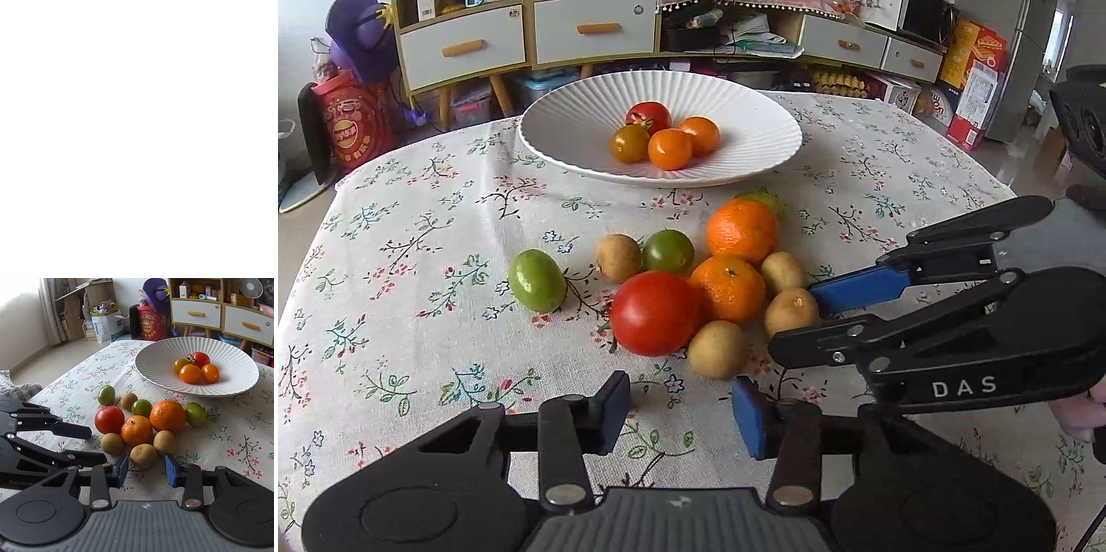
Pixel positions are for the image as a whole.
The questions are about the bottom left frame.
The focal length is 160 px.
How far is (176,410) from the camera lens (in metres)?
0.16

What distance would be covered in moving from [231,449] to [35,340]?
242.6 centimetres

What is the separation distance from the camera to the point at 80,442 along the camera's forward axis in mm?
200

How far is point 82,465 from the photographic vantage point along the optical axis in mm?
144

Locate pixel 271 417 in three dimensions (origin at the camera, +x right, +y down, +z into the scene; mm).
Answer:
(199, 1, 169)

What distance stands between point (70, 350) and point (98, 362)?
5.036ft

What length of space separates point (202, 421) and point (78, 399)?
0.21 meters

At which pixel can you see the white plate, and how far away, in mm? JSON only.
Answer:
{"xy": [238, 371], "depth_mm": 214}

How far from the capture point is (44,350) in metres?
1.84

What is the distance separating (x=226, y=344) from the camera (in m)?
0.26

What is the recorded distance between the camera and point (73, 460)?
0.431 ft

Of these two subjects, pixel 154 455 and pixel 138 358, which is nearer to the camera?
pixel 154 455

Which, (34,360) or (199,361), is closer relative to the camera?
(199,361)

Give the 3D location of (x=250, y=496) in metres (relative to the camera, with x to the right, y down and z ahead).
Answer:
(0.048, 0.034, 0.046)

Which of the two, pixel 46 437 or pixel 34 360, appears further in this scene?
pixel 34 360

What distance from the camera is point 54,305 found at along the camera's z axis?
147.9 centimetres

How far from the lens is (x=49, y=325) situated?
1643 mm

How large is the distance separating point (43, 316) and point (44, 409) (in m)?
2.32
